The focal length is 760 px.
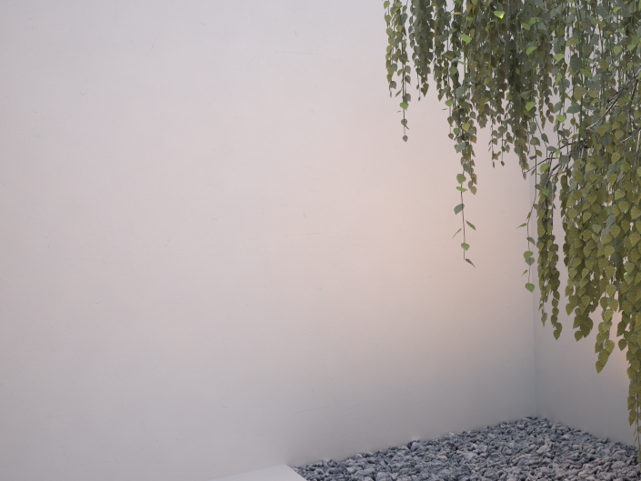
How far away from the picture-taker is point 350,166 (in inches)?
161

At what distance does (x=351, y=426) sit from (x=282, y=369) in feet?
1.57

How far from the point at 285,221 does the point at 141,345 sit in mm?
833

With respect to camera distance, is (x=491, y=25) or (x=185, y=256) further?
(x=185, y=256)

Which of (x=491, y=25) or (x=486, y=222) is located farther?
(x=486, y=222)

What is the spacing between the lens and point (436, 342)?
166 inches

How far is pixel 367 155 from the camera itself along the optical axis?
4108 mm

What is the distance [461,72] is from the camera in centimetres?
428

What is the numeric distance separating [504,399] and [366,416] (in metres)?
0.84

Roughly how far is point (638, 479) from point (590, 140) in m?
2.04

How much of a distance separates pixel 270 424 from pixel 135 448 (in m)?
0.57

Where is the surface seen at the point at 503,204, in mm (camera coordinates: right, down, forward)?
(1003, -219, 4361)

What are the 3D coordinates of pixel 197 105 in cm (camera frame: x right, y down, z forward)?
(-53, -60, 386)

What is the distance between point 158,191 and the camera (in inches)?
150

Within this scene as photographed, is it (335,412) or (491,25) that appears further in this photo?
(335,412)

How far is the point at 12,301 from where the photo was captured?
364 centimetres

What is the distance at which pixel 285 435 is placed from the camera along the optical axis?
3960 mm

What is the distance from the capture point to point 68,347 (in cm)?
369

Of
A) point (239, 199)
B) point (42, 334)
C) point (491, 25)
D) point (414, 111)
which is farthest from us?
point (414, 111)

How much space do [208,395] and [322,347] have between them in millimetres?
557

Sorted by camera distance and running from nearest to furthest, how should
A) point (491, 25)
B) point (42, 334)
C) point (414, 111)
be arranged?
point (491, 25)
point (42, 334)
point (414, 111)

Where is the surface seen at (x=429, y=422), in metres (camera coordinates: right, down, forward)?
(0.58, 1.00, 4.20)

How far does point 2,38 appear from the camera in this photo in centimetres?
365
